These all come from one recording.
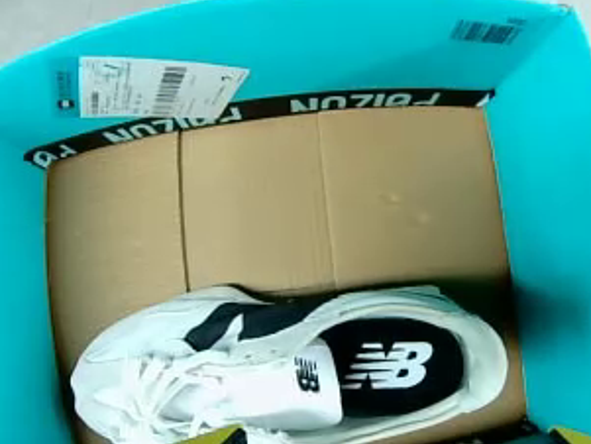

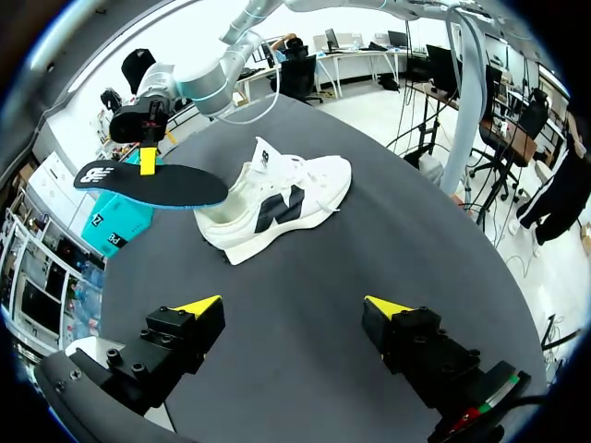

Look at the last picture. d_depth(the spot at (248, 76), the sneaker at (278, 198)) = 68 in
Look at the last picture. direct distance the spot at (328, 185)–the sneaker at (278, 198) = 3 in
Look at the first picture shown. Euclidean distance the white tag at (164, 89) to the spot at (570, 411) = 14 in
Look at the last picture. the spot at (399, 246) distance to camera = 11 in
